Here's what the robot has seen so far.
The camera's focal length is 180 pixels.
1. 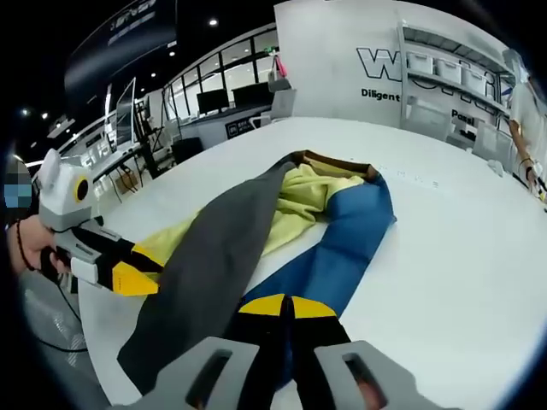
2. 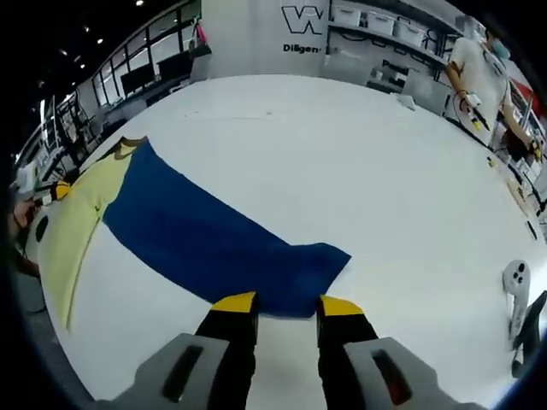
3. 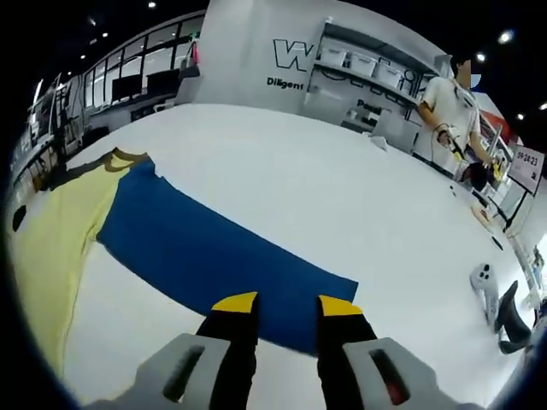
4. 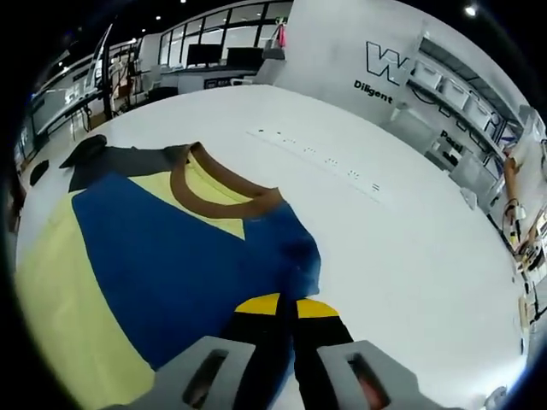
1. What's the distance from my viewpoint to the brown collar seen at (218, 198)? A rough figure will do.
17 cm
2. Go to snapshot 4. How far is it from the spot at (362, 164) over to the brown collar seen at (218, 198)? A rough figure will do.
27 cm
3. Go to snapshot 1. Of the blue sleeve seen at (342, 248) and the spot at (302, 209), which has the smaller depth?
the blue sleeve seen at (342, 248)
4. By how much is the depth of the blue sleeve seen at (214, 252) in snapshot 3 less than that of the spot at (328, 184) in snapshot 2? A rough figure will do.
4 cm
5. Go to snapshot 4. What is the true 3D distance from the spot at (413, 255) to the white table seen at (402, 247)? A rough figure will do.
2 cm
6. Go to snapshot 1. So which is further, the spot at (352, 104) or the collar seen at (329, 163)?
the spot at (352, 104)
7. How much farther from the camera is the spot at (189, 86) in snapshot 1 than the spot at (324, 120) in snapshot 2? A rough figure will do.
351 cm
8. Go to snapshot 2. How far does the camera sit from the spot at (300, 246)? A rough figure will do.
15 cm
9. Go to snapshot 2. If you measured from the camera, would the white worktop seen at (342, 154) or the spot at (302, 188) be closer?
the spot at (302, 188)
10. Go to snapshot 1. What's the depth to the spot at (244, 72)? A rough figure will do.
299 cm
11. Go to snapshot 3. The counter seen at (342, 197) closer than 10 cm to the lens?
no
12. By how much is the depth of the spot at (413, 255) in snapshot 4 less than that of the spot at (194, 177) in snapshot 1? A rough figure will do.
23 cm
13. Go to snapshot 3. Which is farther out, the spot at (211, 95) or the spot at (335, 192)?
the spot at (211, 95)
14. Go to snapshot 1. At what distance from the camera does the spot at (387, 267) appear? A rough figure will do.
16 cm
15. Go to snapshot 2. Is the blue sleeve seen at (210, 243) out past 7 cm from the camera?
yes
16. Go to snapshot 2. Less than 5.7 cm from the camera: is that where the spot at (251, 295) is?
no
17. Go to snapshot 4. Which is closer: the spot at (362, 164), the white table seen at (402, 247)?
the white table seen at (402, 247)
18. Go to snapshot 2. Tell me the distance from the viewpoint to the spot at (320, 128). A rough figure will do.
30 cm
